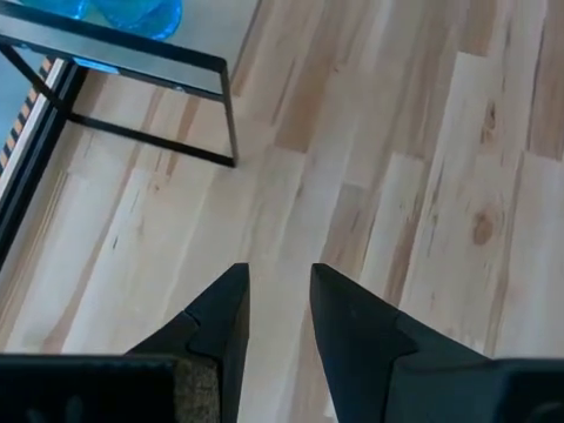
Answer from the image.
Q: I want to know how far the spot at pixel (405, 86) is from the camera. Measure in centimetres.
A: 44.6 centimetres
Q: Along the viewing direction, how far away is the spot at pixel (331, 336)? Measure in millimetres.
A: 89 millimetres
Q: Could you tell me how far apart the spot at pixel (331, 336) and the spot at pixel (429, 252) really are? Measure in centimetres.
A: 34.6 centimetres
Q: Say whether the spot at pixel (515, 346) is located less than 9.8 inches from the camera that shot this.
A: nope
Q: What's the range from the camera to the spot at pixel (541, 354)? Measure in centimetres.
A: 38.8 centimetres
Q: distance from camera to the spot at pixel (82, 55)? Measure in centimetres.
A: 27.2 centimetres
